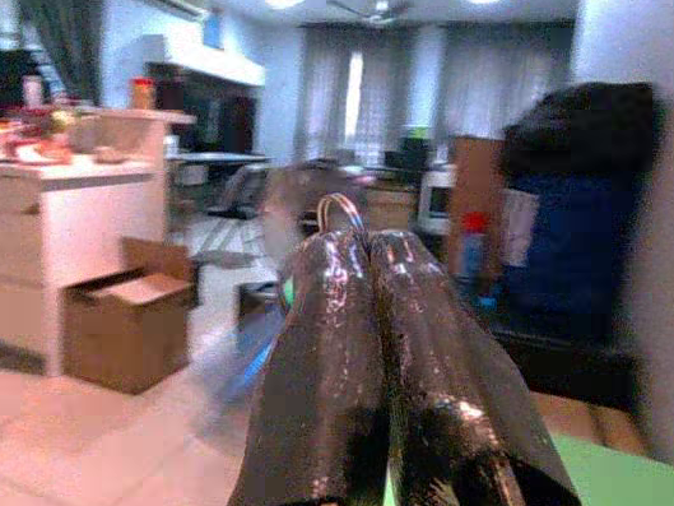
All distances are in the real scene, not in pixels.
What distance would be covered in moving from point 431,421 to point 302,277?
3.1 cm

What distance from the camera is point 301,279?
81 mm

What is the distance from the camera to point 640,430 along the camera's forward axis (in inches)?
33.92

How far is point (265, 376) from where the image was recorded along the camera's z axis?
0.066 m

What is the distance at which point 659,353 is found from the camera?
82.6 cm

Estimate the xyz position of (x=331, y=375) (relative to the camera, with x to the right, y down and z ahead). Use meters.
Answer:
(-0.001, 0.014, 0.061)

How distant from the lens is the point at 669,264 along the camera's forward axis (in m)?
0.830

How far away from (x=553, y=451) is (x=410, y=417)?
17mm

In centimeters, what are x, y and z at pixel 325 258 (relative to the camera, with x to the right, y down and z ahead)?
(-0.2, 0.1, 8.2)

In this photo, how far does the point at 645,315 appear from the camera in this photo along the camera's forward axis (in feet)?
2.924

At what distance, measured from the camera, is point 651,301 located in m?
0.874

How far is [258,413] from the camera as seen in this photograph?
0.062m

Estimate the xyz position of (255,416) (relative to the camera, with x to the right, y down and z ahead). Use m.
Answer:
(-0.010, 0.019, 0.063)

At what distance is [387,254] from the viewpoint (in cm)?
8.6
